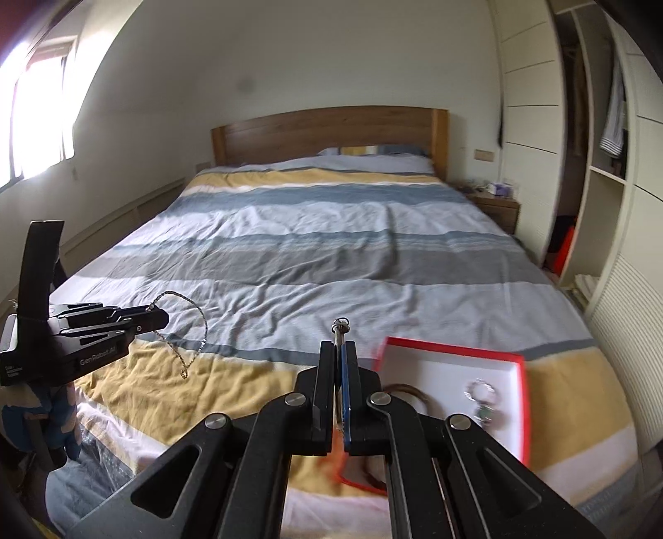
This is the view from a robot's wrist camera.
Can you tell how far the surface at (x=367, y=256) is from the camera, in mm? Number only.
593
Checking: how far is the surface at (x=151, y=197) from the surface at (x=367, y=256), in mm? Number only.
2024
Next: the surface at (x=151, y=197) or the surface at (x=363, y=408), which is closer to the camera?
surface at (x=363, y=408)
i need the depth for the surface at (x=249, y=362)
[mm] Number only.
363
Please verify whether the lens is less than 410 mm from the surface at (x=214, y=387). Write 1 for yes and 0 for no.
1
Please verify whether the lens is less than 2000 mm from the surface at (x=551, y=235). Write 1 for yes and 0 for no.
1
